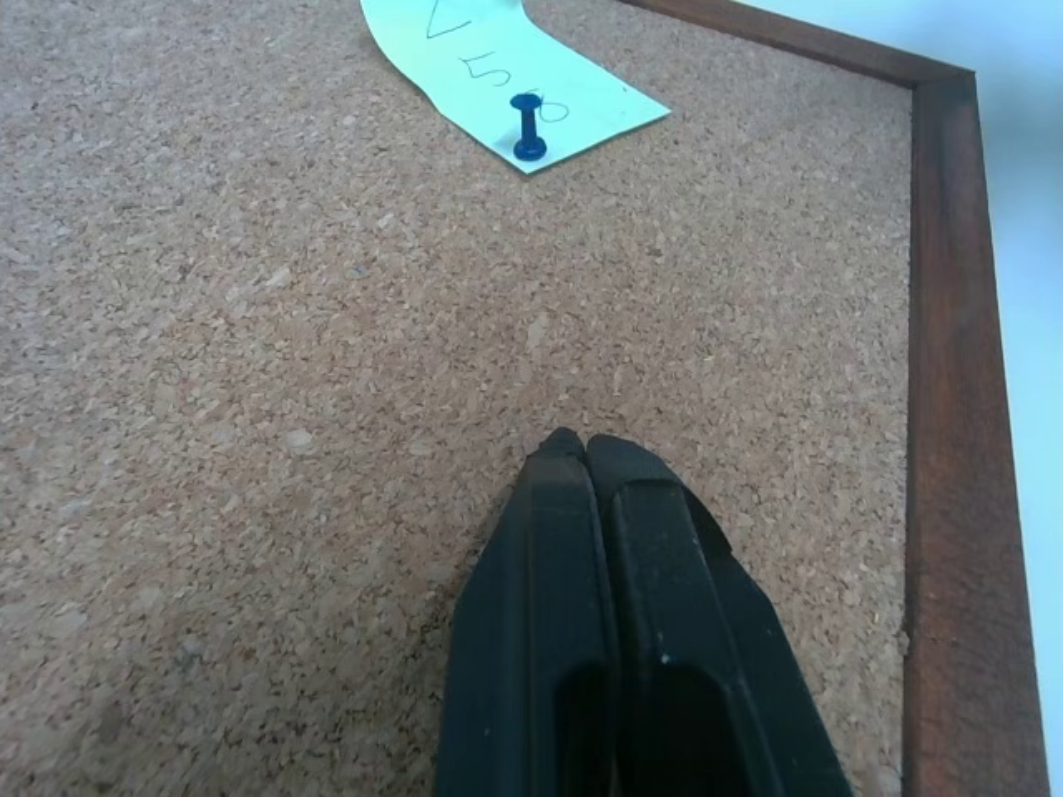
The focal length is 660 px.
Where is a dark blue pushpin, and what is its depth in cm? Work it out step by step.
Pixel: (529, 148)
Endpoints: (526, 93), (530, 159)
Apparent span = √((530 - 526)² + (159 - 93)²) = 66 px
True span ≈ 1.4 cm
Depth = focal length · true span / apparent span = 660 · 1.4 / 66 = 14.0 cm
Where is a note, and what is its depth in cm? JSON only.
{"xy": [474, 53], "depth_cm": 17.4}
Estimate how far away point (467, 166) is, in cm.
14.7
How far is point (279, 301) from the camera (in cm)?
11.8
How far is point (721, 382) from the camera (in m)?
0.120
